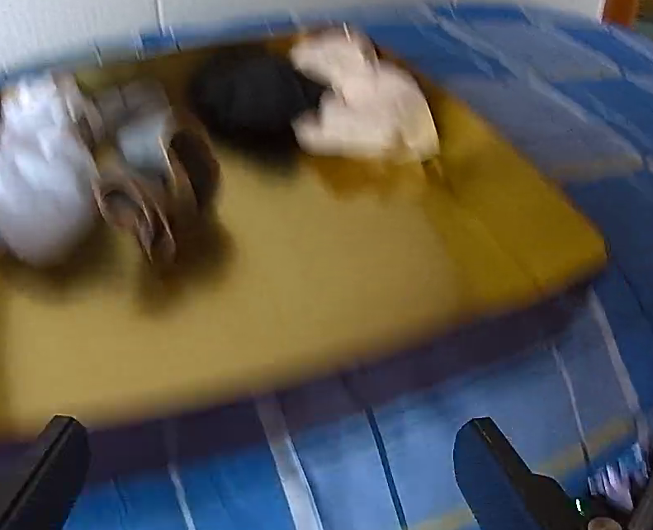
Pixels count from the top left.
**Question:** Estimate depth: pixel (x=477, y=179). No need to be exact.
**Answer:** Roughly 28 cm from the viewpoint.

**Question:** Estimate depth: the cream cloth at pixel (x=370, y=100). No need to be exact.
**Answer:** Roughly 30 cm from the viewpoint.

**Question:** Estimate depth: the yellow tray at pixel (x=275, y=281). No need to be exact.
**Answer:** Roughly 24 cm from the viewpoint.

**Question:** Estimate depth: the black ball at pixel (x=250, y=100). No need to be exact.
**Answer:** Roughly 31 cm from the viewpoint.

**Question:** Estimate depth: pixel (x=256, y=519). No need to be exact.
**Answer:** Roughly 16 cm from the viewpoint.

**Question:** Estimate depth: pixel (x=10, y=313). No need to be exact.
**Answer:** Roughly 20 cm from the viewpoint.

